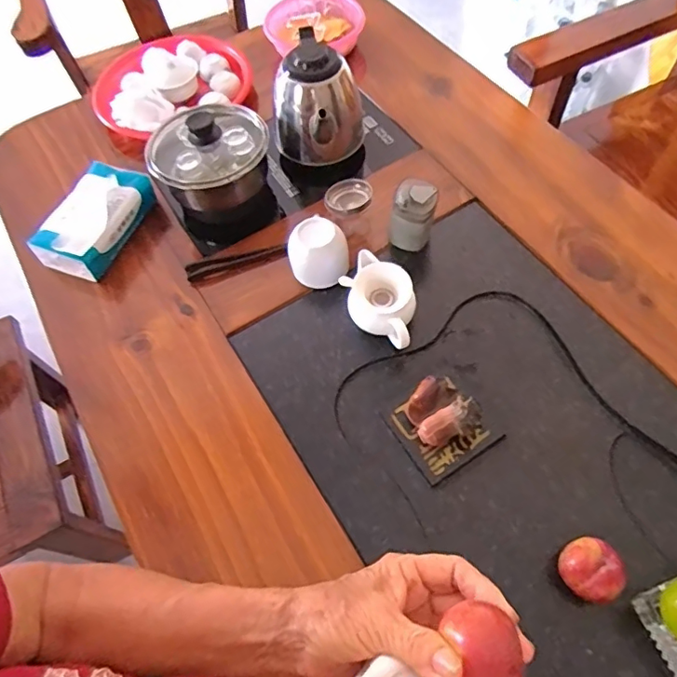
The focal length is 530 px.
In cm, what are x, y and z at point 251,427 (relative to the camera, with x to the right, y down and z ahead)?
(-9.7, 9.9, 59.9)

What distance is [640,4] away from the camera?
106.6 centimetres

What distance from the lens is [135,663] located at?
337mm

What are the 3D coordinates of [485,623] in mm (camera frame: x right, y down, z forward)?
(79, 152, 286)

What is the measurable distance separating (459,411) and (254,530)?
0.807 feet

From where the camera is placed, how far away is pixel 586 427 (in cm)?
58.4

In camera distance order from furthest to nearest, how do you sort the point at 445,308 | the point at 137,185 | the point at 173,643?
the point at 137,185 > the point at 445,308 > the point at 173,643

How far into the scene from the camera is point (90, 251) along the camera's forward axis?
0.687m

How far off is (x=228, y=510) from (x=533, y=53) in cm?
101.7

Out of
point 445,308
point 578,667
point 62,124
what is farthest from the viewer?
point 62,124

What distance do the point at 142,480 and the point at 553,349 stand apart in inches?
19.48

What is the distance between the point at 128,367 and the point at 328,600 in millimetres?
433

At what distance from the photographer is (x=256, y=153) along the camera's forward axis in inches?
27.41

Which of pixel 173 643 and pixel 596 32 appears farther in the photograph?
pixel 596 32

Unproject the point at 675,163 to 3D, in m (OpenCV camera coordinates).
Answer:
(0.946, -0.493, 1.454)

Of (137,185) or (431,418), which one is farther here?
(137,185)

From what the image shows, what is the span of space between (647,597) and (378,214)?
53.4 cm

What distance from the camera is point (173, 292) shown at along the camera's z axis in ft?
2.309

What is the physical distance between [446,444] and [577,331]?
222 mm

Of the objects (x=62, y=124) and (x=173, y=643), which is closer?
(x=173, y=643)

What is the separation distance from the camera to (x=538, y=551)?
0.527m

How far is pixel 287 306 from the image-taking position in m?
0.684

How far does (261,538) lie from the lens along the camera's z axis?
1.803ft
